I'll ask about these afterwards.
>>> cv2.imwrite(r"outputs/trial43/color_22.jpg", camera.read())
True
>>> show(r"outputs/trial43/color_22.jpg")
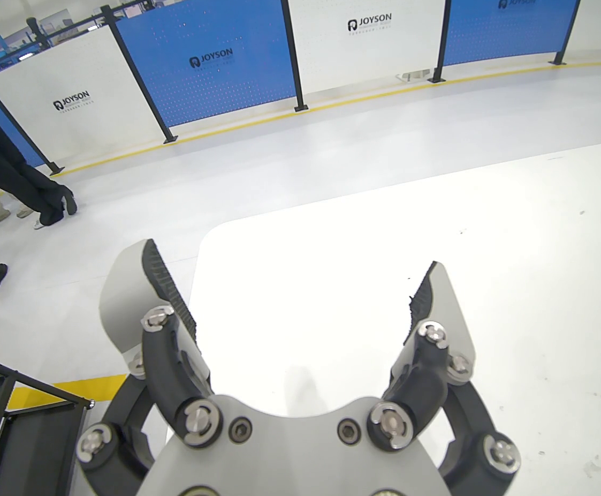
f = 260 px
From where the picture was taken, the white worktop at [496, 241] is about 0.3 metres away.
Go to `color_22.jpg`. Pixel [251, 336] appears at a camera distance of 0.3 metres.
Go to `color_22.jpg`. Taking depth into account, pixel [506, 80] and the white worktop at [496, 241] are 3.0 metres apart.
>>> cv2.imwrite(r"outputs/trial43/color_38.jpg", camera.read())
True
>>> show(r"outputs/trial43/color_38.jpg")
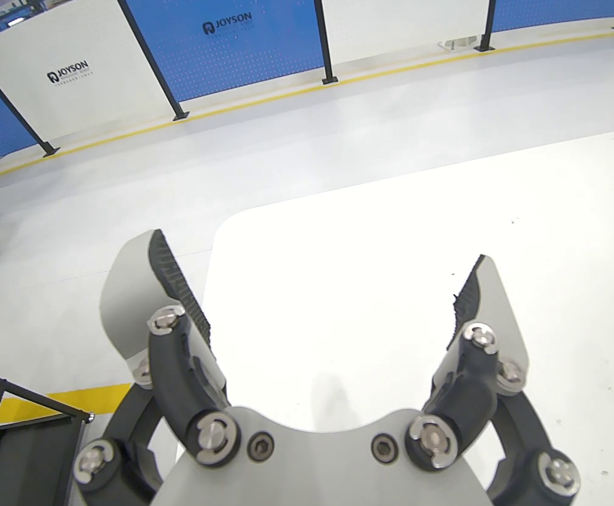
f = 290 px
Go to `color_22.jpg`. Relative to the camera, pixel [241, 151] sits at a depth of 2.1 metres.
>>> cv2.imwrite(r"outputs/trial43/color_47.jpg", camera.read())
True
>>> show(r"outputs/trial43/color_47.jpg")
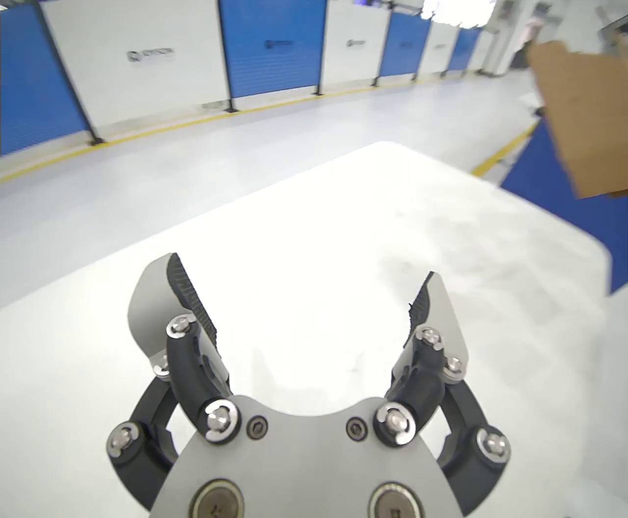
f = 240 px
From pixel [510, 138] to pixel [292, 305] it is 3.9 metres.
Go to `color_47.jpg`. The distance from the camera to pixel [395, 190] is 0.5 metres.
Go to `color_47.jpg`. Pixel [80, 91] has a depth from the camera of 1.7 metres.
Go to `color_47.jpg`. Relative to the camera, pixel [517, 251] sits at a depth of 0.4 metres.
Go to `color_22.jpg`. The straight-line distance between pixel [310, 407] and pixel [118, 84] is 3.1 metres.
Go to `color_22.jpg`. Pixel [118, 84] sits 2.2 metres from the camera.
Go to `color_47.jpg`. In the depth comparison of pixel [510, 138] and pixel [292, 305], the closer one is pixel [292, 305].
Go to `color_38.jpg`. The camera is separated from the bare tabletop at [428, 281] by 0.3 metres.
